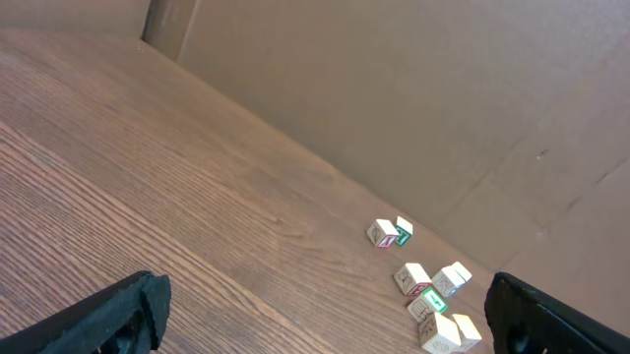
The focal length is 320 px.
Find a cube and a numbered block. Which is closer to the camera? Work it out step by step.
Cube: at (411, 278), depth ≈ 41.2 cm
Numbered block: at (438, 329), depth ≈ 34.7 cm
Depths: 34.7 < 41.2
Answer: numbered block
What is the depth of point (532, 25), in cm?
48.0
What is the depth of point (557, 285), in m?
0.599
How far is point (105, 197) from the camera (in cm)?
30.2
